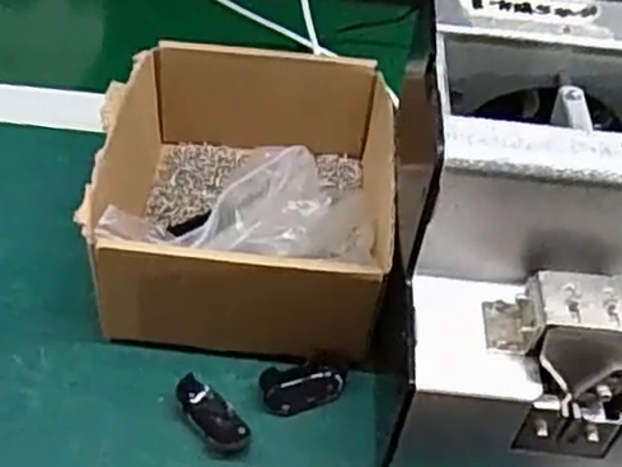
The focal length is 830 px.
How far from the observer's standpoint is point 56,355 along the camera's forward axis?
0.411m

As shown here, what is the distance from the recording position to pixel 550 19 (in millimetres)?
376

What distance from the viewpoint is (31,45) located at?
1529 millimetres

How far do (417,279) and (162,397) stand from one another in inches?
5.53

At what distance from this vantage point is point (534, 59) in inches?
14.75

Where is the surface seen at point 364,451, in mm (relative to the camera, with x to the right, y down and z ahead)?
(25, 101, 384)

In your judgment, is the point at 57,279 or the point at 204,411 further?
the point at 57,279

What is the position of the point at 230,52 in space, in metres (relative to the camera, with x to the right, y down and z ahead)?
(-0.047, -0.105, 0.485)

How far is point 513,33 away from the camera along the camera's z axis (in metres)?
0.368

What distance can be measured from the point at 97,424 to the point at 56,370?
39mm

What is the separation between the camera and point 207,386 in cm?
40.1

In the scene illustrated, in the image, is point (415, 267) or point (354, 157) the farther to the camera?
point (354, 157)

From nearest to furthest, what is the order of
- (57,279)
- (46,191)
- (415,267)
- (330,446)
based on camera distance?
(415,267) → (330,446) → (57,279) → (46,191)

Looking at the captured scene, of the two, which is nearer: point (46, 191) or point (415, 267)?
point (415, 267)

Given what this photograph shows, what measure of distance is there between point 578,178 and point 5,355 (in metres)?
0.282

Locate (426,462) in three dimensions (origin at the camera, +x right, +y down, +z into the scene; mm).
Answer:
(52, 102, 369)

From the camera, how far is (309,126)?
0.524 metres

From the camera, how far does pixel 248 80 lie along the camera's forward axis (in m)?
0.500

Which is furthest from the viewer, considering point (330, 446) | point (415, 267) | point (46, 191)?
point (46, 191)

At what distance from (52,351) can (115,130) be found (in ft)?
0.387

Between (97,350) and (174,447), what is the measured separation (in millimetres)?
70

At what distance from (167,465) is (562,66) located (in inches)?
9.95

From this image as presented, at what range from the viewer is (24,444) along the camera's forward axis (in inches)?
14.76
